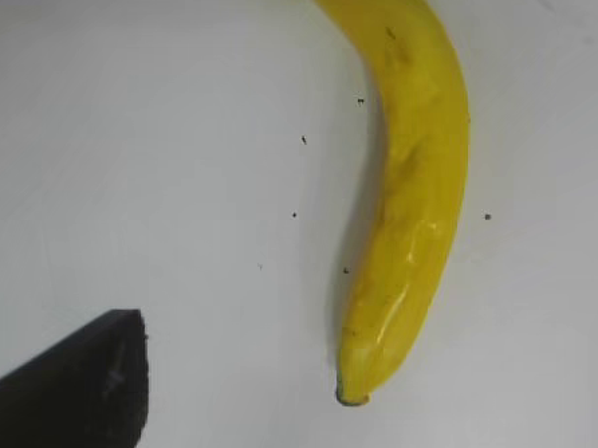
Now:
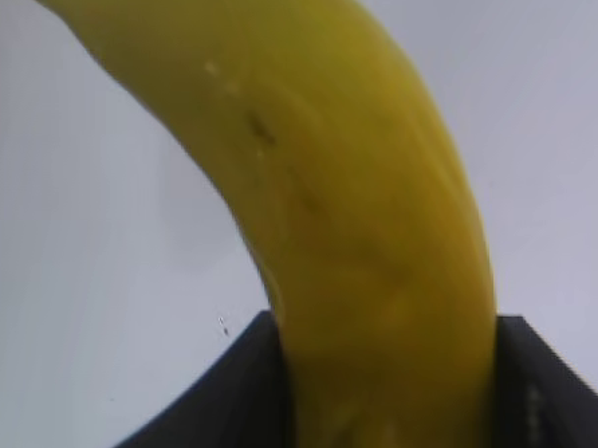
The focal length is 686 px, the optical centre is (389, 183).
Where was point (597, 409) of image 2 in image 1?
on the gripper
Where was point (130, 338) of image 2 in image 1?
[188, 119]
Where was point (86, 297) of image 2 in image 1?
[146, 68]
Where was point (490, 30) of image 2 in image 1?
out of view
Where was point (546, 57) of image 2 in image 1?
out of view
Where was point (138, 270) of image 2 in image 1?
[203, 47]
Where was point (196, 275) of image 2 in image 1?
[262, 60]
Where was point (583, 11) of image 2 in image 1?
out of view
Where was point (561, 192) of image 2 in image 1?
out of view
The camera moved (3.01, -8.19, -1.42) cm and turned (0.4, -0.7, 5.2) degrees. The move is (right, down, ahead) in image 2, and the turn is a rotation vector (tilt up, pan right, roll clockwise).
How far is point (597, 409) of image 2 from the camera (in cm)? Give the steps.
Same point in image 1: it moves with the camera, so can't triangulate
Depth ≈ 8.8 cm
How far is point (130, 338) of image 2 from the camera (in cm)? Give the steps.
Same point in image 1: (188, 119)
Lens distortion: small
Corrected for the turn = (188, 119) rotated by (-0.4, 0.7, -5.2) degrees = (192, 142)
Disparity in y = 142 − 338 = -196 px
Pixels from centre = 142 − 183 = -41 px
Depth = (focal length × move down − pixels from centre × move ahead) / disparity = (686 × (-8.19) − (-41) × (-1.42)) / (-196) = (-5618.34 − 58.22) / (-196) = -5676.56 / (-196) = 29.0 cm
